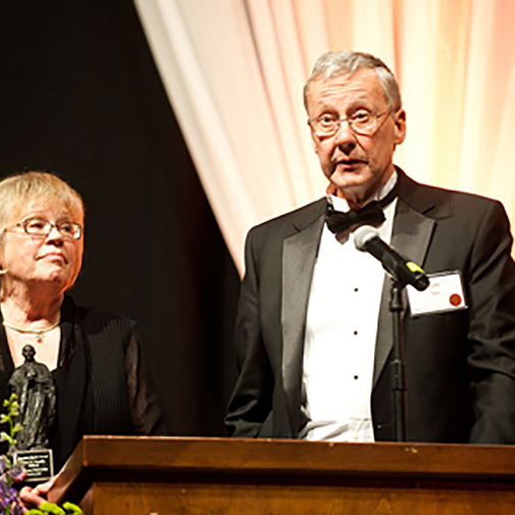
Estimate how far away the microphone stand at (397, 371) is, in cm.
512.6
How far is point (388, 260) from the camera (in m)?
5.141
